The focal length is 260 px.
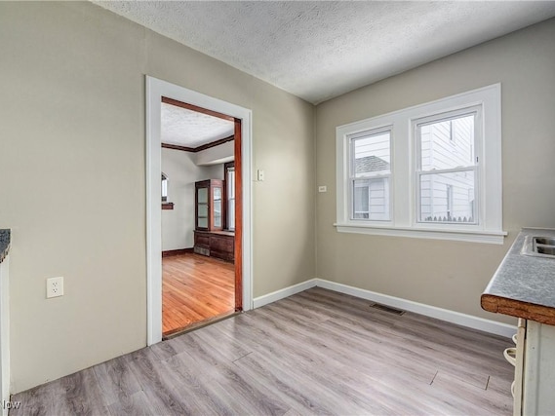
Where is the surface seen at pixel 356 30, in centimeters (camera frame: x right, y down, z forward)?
(64, -143, 211)

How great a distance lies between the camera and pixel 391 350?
2014 mm

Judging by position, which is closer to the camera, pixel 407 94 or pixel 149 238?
pixel 149 238

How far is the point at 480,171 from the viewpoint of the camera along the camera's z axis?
91.9 inches

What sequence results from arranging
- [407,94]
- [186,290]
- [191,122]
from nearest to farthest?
[407,94] → [186,290] → [191,122]

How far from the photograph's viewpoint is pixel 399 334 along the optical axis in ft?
7.38

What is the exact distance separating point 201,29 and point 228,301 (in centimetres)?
271

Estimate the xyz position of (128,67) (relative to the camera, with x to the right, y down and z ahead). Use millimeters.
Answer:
(-1124, -1059, 1983)

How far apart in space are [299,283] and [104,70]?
2.91m

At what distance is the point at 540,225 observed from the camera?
2038 millimetres

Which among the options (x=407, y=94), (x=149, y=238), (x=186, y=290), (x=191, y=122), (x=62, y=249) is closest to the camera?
(x=62, y=249)

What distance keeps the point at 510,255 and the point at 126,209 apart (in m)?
2.30

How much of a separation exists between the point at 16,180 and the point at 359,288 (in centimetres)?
321

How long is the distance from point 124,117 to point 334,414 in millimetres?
2363

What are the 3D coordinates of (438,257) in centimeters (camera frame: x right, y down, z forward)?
(158, 49, 257)

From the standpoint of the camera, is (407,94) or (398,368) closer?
(398,368)

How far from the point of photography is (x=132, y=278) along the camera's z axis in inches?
79.0

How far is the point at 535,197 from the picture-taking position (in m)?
2.06

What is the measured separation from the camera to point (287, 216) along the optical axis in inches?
128

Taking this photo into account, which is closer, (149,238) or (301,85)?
(149,238)

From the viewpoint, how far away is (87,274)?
1809 mm

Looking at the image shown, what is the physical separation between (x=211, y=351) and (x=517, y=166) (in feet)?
9.40

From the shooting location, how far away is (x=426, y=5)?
1.84 meters
